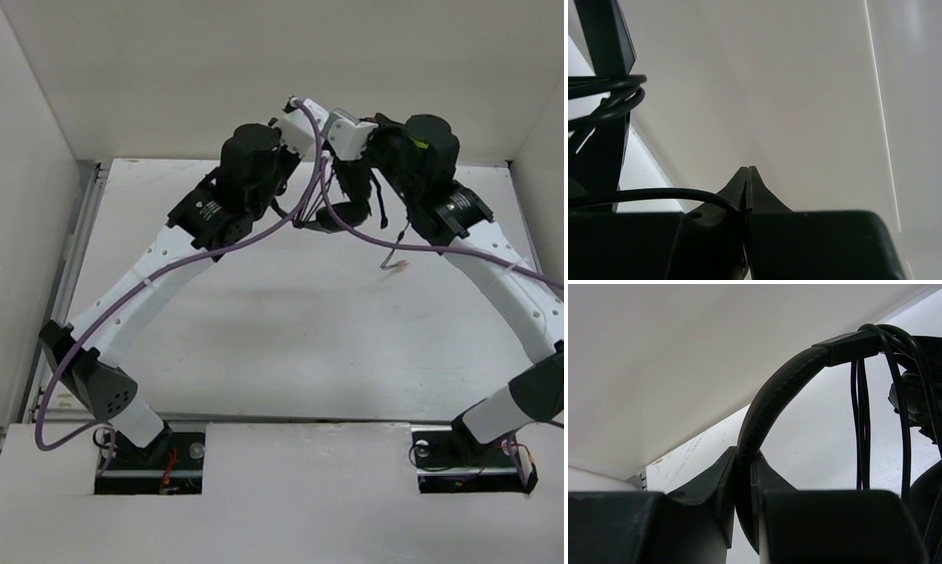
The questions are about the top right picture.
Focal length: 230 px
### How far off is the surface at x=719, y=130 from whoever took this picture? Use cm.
It's roughly 53.7 centimetres from the lens.

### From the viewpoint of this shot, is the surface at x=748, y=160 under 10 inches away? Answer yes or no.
no

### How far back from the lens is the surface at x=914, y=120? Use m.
The camera is 0.437 metres from the surface at x=914, y=120.

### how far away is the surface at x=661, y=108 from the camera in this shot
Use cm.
It's roughly 53.9 centimetres from the lens.

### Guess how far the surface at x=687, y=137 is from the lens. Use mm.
Close to 569 millimetres.

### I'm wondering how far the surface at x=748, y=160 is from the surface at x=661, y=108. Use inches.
About 9.4 inches apart.

